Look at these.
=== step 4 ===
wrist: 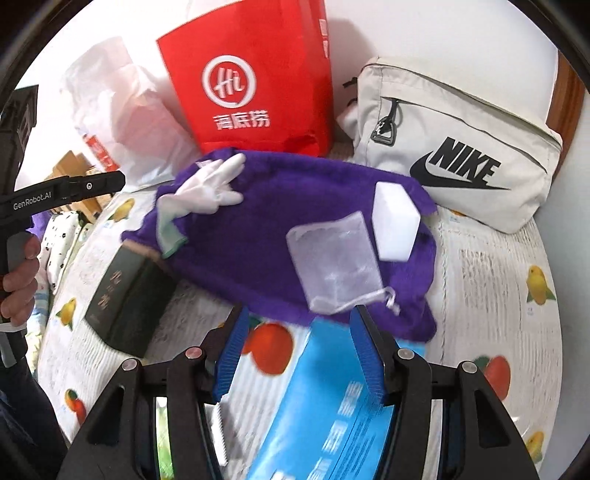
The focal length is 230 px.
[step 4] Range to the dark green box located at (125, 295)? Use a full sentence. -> Measured from the camera, the dark green box located at (125, 295) is 18.1 centimetres away.
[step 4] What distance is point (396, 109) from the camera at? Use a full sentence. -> The z-distance from the camera to point (396, 109) is 22.7 centimetres.
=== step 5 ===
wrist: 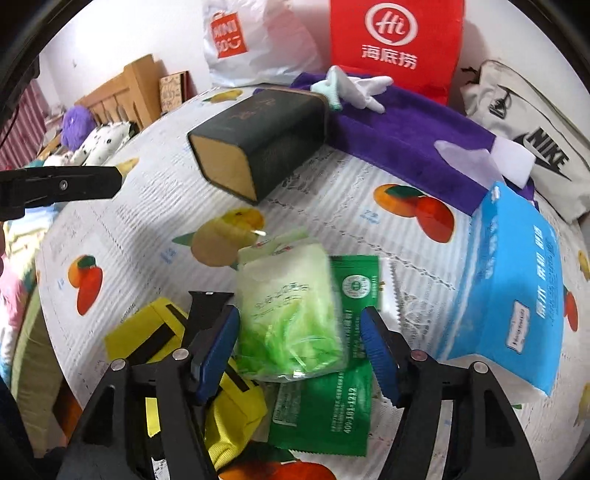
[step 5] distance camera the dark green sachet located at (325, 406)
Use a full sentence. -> From the look of it, the dark green sachet located at (325, 406) is 10.4 centimetres from the camera.
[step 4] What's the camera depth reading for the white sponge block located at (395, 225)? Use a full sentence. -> The distance between the lens and the white sponge block located at (395, 225) is 19.1 centimetres.
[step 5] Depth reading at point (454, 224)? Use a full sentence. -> In camera coordinates, point (454, 224) has a depth of 17.8 centimetres.
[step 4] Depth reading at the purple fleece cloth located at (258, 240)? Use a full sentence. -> The estimated depth of the purple fleece cloth located at (258, 240) from the camera is 27.0 centimetres.
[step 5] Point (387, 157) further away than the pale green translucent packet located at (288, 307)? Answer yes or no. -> Yes
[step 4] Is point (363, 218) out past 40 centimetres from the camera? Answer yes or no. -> No
